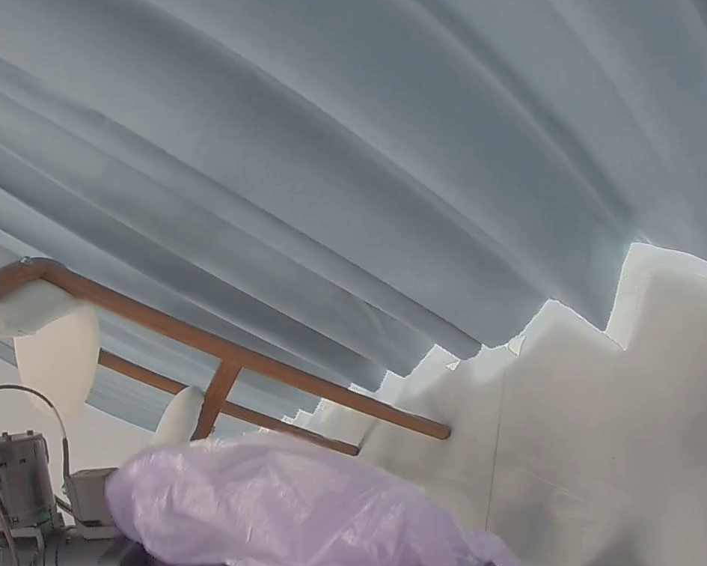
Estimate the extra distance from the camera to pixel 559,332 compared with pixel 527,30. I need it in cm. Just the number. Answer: 24.0
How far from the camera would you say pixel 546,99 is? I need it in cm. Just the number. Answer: 34.2
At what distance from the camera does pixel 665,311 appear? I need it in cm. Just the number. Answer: 36.9
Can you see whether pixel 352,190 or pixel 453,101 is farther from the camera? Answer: pixel 352,190
